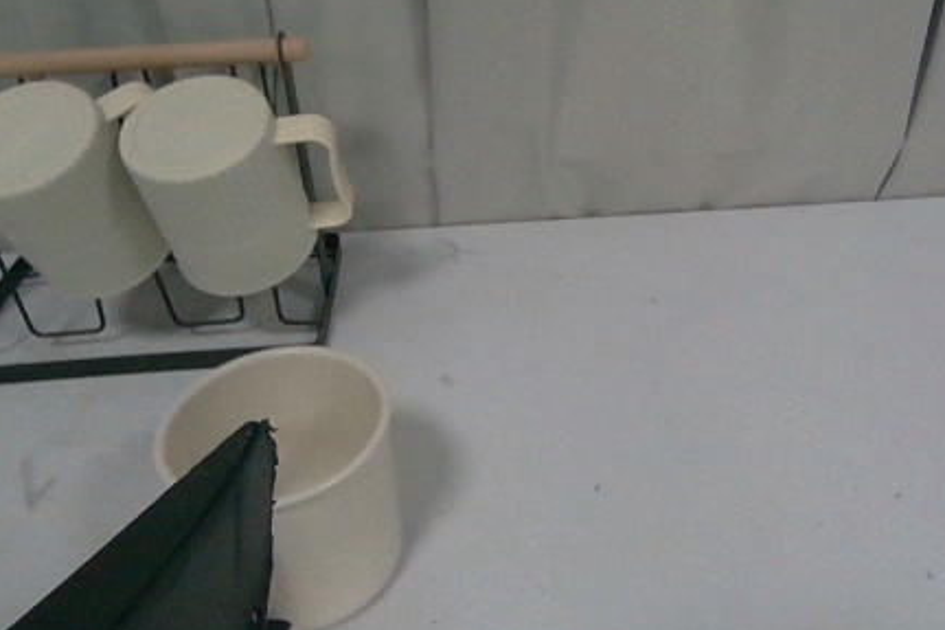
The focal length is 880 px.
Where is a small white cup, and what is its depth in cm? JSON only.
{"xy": [33, 154], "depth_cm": 42.5}
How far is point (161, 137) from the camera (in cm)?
42.9
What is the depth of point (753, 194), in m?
0.663
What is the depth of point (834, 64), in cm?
58.7
